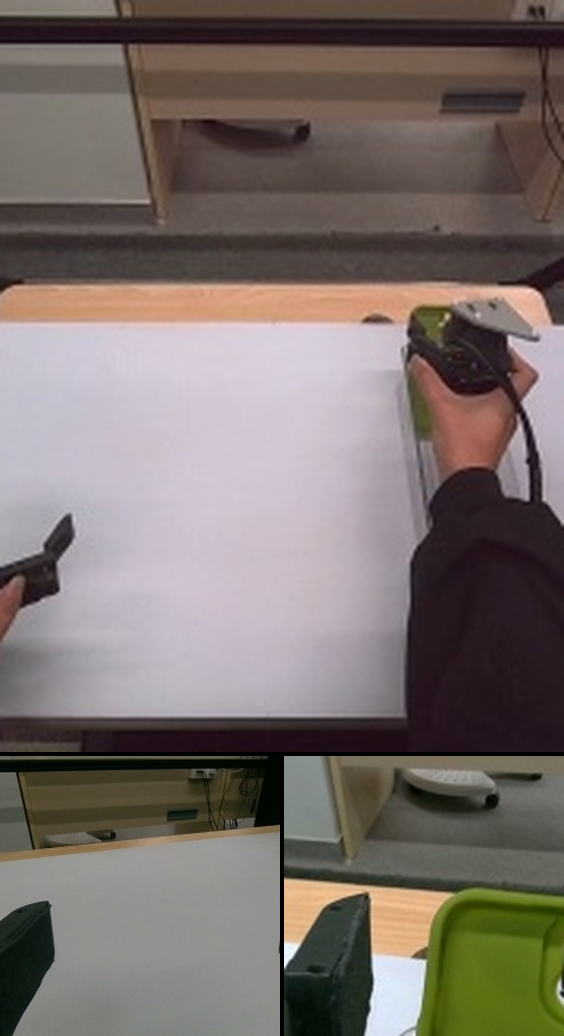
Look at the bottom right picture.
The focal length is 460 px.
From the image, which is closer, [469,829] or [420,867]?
[420,867]

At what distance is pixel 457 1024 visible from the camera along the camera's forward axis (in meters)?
0.15

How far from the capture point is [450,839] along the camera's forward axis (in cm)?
166.2

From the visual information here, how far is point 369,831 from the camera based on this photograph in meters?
1.73

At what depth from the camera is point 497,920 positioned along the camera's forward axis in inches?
6.02

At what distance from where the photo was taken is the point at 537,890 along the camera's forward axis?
140.0 cm

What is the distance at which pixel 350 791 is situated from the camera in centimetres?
149.0

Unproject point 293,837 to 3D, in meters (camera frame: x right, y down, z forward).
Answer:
(-0.431, -0.192, 1.534)

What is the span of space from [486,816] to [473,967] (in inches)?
66.39

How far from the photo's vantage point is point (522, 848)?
1601mm

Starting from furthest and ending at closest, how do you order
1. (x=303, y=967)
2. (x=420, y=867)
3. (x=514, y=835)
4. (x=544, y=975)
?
(x=514, y=835) > (x=420, y=867) > (x=544, y=975) > (x=303, y=967)

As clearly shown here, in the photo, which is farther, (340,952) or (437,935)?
(437,935)

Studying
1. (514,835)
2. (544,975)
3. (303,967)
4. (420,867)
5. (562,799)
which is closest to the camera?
(303,967)

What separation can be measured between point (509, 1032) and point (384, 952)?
186 mm

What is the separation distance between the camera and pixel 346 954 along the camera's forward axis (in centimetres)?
7.8

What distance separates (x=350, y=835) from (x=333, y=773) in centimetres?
22.4

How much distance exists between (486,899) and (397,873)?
1357mm

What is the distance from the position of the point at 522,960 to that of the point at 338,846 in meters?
1.43

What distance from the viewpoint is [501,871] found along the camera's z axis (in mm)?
1489

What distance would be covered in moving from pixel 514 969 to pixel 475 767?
1210mm

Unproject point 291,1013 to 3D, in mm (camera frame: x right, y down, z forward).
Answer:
(-20, 18, 69)

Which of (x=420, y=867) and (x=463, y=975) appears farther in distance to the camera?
(x=420, y=867)

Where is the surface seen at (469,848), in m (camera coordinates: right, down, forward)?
(0.160, -0.166, 1.614)
